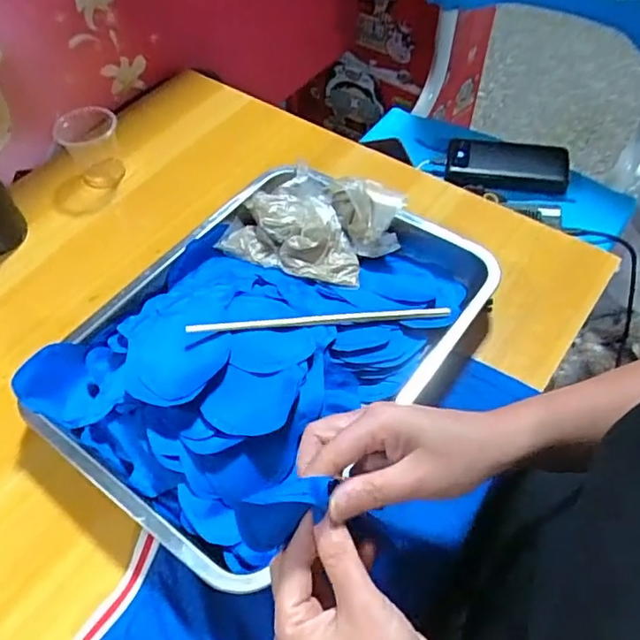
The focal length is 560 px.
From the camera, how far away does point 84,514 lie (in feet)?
1.391

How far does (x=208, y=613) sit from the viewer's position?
37.7 cm

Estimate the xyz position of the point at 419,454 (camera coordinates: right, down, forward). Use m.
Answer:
(0.056, 0.076, 0.313)

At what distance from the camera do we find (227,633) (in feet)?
1.220

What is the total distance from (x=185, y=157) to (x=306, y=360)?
430 millimetres

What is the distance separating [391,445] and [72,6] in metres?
0.718

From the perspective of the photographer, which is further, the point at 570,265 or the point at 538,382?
the point at 570,265

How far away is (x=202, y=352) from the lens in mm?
436

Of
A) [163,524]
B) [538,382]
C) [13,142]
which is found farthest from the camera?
[13,142]

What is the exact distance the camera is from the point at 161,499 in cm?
39.6

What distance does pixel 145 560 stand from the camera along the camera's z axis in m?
0.395

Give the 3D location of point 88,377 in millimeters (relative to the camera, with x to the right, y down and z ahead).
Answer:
(-195, 48, 468)

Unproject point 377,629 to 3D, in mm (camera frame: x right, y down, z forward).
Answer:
(28, 151, 271)

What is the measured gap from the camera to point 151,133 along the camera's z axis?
0.904m

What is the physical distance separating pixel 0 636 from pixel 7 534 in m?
0.071

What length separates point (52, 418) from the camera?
0.443 metres

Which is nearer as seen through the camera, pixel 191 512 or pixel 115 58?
pixel 191 512

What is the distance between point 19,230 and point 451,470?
0.551 m

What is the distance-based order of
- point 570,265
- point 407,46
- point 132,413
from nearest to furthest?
point 132,413 < point 570,265 < point 407,46

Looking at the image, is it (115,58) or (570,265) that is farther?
(115,58)

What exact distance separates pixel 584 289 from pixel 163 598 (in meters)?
0.483

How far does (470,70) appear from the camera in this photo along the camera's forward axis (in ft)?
6.117

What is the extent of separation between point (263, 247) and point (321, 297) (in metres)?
0.092
